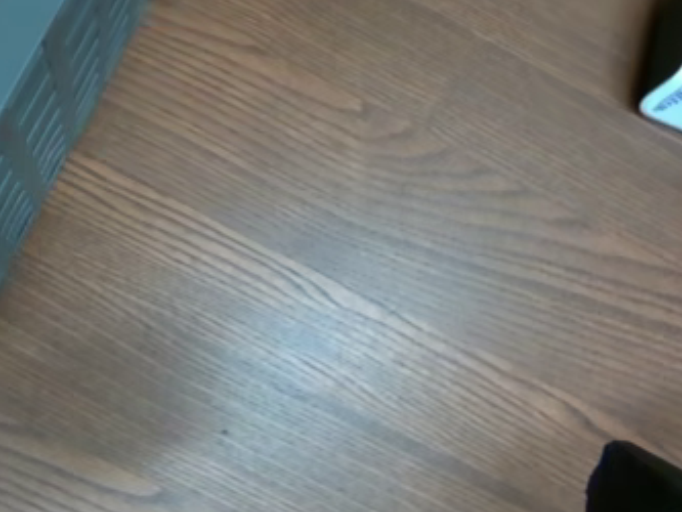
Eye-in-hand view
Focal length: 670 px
- What's the camera depth reading for the surface at (238,111) in mm? Leave out the unit.
= 437
- distance camera the surface at (621,437)
Answer in mm. Leave out the unit.
= 480
- Looking at this photo, what's the depth of the surface at (480,214) in mm? Leave out the unit.
= 474
- Does the surface at (265,3) lie farther from the camera than the surface at (56,353)?
= yes
- How far into the scene is the surface at (320,345), counting from the camera in mm? Leave out the unit.
= 432
- What distance separates the surface at (422,367) from the camera in mm? Leave out the unit.
= 449
- Distance from the surface at (480,214) to the surface at (422,367) in mm? Leave out the unit.
= 114
